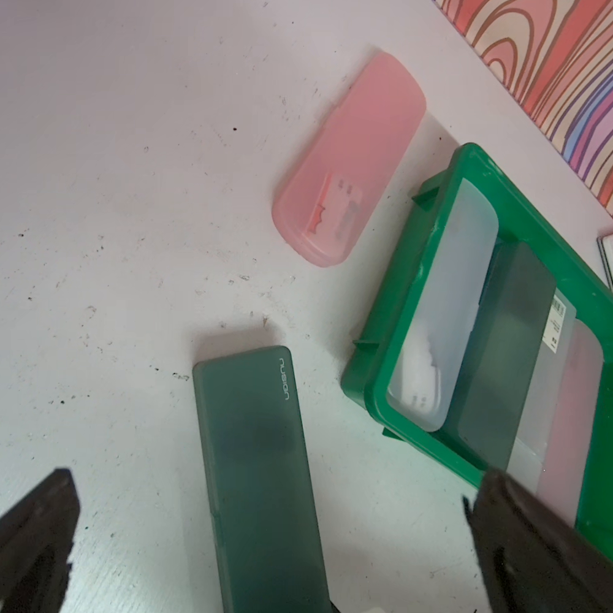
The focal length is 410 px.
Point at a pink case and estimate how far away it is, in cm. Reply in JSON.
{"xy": [335, 186], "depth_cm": 34.6}
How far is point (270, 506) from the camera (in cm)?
26.8
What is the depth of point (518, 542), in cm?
7.7
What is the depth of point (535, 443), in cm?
39.7
